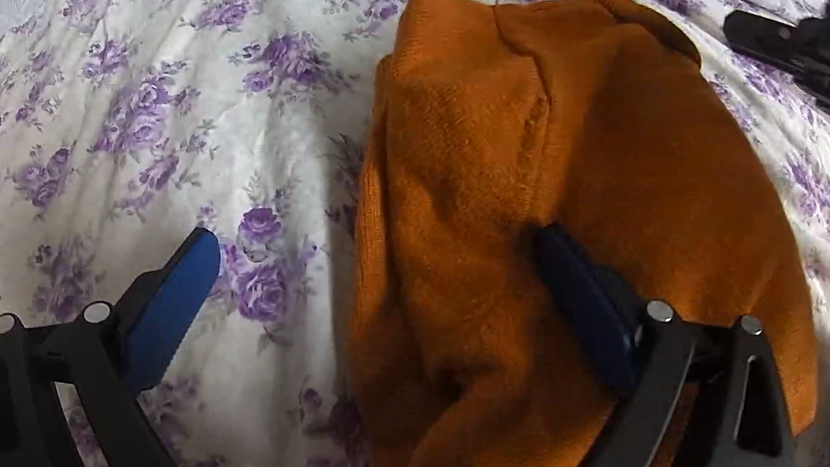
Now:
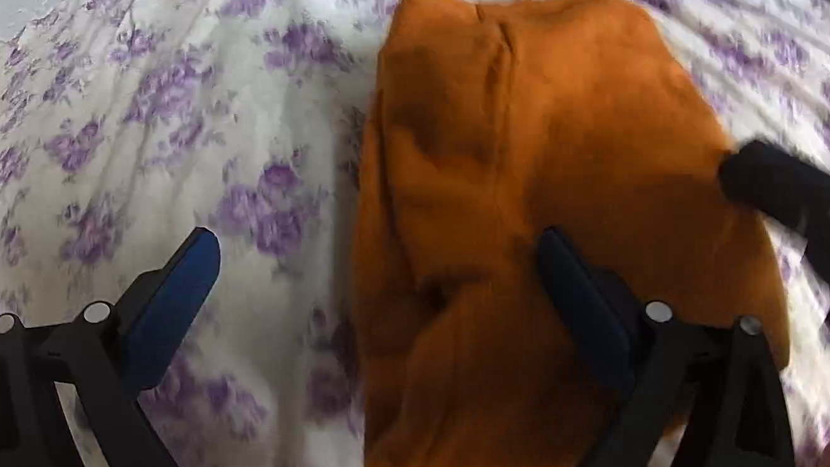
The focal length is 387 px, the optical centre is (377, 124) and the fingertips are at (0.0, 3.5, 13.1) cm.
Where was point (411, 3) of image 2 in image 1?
[420, 6]
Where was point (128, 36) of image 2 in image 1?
[101, 47]
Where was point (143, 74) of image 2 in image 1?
[114, 94]
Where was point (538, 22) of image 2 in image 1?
[560, 27]
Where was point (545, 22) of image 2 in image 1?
[568, 26]
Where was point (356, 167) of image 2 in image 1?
[349, 209]
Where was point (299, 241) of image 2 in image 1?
[286, 303]
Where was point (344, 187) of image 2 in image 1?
[334, 235]
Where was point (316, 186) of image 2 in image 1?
[302, 237]
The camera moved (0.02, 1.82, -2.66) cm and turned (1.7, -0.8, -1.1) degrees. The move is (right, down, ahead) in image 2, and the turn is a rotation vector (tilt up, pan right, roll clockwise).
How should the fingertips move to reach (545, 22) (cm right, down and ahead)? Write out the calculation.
In image 1: (568, 26)
Lens distortion: too large to triangulate
Depth by eye ≈ 14.2 cm
Right of the camera ≈ 6.8 cm
Down from the camera ≈ -4.1 cm
Offset = (right, down, depth) - fingertips = (6.8, -4.1, 14.2) - (0.0, 3.5, 13.1) = (6.8, -7.6, 1.1) cm
Would closing now pinch that exact spot? no
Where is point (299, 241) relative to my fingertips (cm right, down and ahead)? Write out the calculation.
In image 1: (286, 303)
Lens distortion: too large to triangulate
Depth by eye ≈ 13.8 cm
Right of the camera ≈ -2.9 cm
Down from the camera ≈ 4.4 cm
Offset = (right, down, depth) - fingertips = (-2.9, 4.4, 13.8) - (0.0, 3.5, 13.1) = (-2.9, 0.9, 0.7) cm
Would closing now pinch that exact spot? maybe
